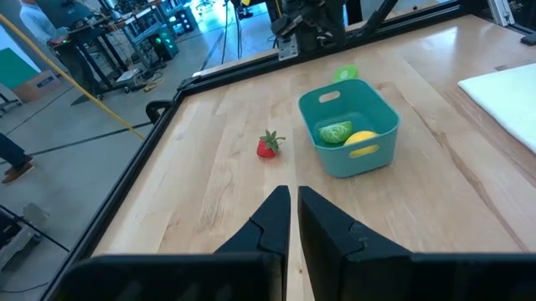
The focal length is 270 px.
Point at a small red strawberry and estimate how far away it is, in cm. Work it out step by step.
Location: (269, 145)
Endpoints: (263, 156), (275, 131)
Apparent span = √((275 − 263)² + (156 − 131)²) = 28 px
Actual span ≈ 4.4 cm
Distance = focal length × actual span / apparent span = 270 × 4.4 / 28 = 42.4 cm
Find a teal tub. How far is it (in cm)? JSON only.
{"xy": [350, 103], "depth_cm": 42.0}
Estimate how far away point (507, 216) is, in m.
0.245
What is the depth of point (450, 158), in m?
0.314
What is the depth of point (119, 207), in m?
0.447
